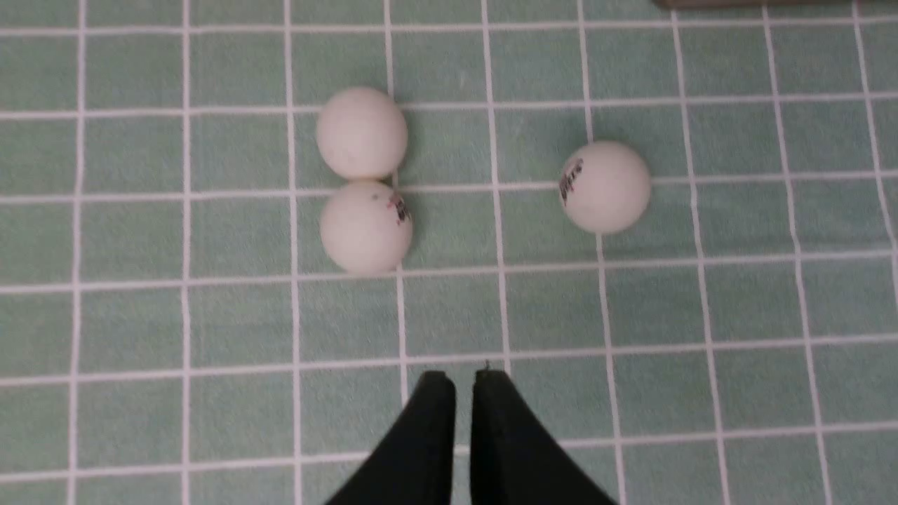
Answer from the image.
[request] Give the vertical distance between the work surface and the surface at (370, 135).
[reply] 3.2 cm
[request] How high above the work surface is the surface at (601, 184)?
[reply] 3.6 cm
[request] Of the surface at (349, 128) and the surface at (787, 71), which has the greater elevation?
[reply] The surface at (349, 128)
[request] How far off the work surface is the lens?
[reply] 29.1 cm
